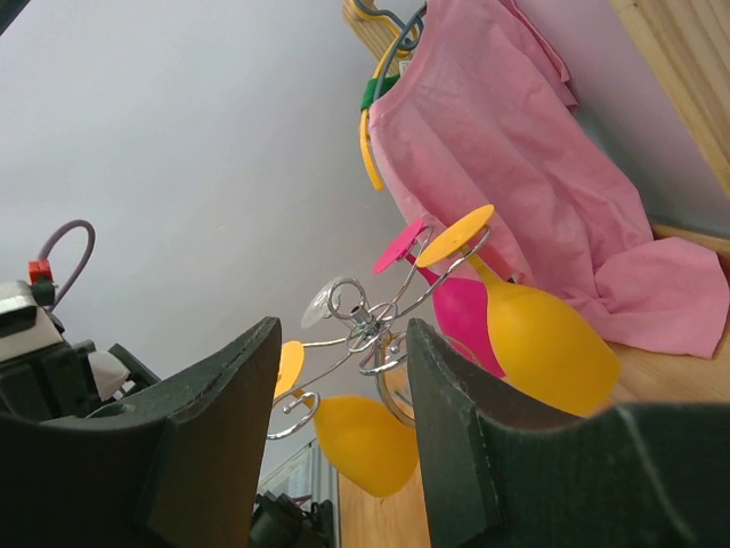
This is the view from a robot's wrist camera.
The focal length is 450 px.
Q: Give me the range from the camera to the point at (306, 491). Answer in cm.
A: 85.1 centimeters
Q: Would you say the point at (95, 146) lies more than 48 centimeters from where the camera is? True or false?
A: true
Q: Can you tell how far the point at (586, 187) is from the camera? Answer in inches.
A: 26.2 inches
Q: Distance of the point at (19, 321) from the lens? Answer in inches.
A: 12.7 inches
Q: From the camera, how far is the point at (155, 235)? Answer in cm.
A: 82.8 centimeters
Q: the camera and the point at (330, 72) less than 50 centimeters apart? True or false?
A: false
